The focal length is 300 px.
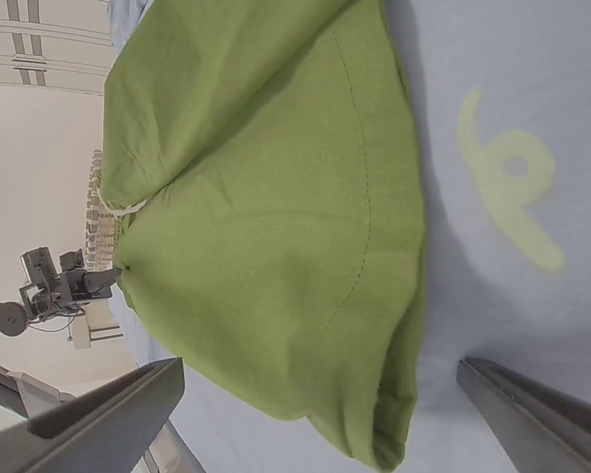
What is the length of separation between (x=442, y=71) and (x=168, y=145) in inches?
7.60

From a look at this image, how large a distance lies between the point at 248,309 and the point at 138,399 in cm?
7.7

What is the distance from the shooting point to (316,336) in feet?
0.357

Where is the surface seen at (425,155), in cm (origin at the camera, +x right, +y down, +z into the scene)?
(3.9, -2.4, 8.3)

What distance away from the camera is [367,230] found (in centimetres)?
9.9

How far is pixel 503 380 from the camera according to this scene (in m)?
0.062

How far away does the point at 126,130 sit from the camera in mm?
228

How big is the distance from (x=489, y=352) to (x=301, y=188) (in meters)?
0.088

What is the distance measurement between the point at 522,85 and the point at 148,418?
134 millimetres

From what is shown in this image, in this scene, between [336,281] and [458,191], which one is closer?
[458,191]

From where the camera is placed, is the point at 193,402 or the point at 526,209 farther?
the point at 193,402

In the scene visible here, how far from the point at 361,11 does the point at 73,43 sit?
6.973 feet

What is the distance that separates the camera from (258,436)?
0.562 feet

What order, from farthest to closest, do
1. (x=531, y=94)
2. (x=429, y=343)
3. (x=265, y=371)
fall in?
(x=265, y=371), (x=429, y=343), (x=531, y=94)

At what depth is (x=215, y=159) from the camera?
0.603ft

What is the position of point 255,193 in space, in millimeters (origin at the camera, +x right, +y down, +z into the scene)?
(-20, -21, 146)

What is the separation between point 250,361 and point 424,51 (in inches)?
5.71

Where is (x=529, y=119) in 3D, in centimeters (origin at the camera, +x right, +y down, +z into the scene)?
(5.8, -2.9, 5.9)

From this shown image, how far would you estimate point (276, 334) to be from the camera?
0.409ft

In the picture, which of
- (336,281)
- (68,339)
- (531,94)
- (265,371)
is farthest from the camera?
(68,339)

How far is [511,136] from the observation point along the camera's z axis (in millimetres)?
63

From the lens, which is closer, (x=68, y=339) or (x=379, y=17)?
(x=379, y=17)

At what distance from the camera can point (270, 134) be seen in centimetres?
13.6
